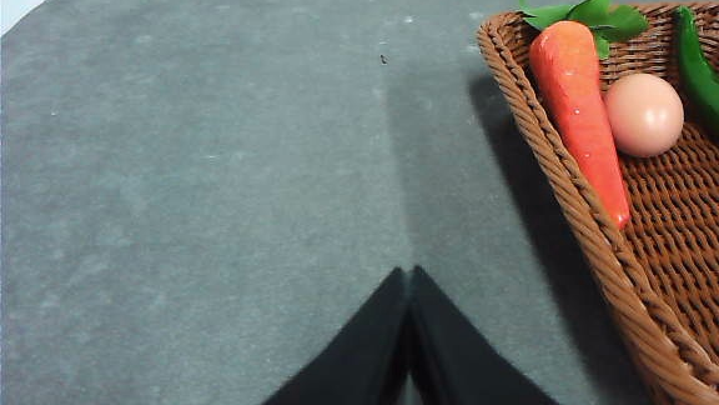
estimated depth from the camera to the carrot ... 31.3 cm
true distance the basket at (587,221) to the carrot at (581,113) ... 11.0 cm
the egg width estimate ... 4.2 cm
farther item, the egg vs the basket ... the egg
